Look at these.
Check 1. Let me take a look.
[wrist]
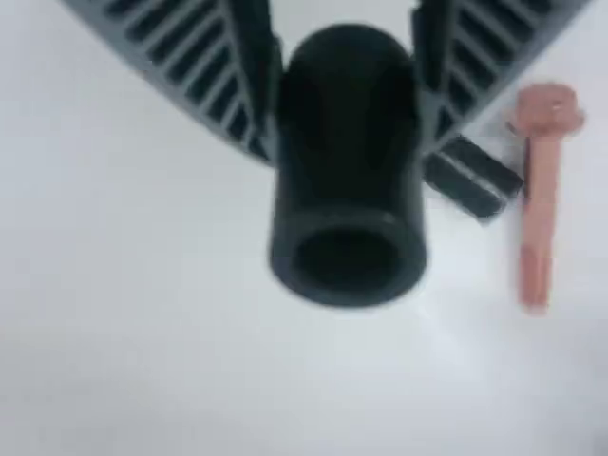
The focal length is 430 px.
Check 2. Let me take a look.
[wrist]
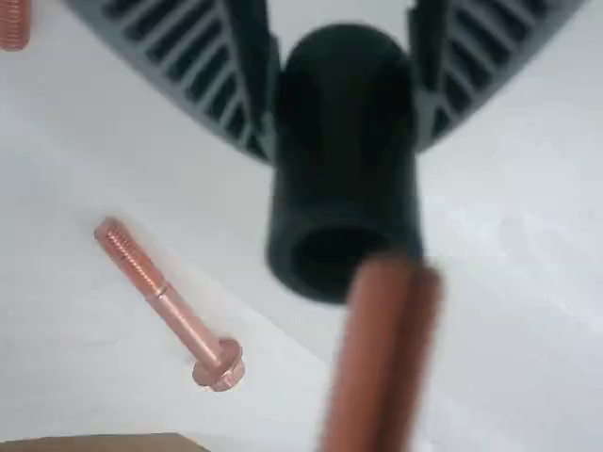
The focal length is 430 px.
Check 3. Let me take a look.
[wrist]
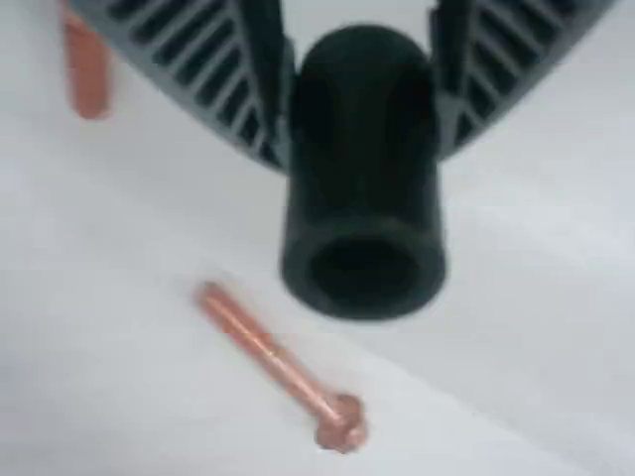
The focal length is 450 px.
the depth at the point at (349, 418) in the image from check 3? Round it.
0.20 metres.
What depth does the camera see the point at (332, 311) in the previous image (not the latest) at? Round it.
0.25 metres.
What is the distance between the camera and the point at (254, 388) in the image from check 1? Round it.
0.24 metres.
